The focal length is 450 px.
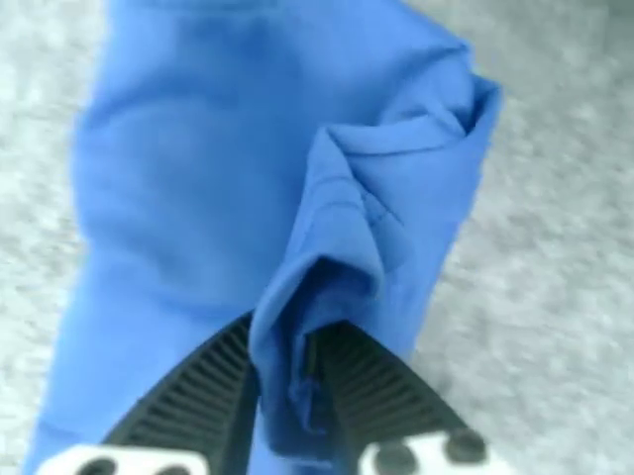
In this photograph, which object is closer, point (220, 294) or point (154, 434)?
point (154, 434)

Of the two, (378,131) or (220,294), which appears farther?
(220,294)

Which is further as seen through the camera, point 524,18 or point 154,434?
point 524,18

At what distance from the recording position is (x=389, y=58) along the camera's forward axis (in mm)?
129

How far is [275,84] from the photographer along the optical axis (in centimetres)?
13.8

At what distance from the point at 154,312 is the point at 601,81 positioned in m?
0.161

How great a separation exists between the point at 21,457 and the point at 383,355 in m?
0.170

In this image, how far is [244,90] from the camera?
0.140 m

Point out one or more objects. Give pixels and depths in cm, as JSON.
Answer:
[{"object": "blue shirt", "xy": [336, 197], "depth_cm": 12.5}]

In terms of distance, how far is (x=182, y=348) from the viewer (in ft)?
0.494

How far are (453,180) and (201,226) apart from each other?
0.261ft

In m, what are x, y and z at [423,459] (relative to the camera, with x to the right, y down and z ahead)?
(0.017, 0.036, 0.073)

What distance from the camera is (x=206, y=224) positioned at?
0.146 m

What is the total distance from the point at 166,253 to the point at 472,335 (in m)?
0.106

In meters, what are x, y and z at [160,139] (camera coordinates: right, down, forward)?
(-0.050, -0.032, 0.145)

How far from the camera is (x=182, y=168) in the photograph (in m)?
0.145

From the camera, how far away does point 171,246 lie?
0.147 metres

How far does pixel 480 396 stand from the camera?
0.153 meters
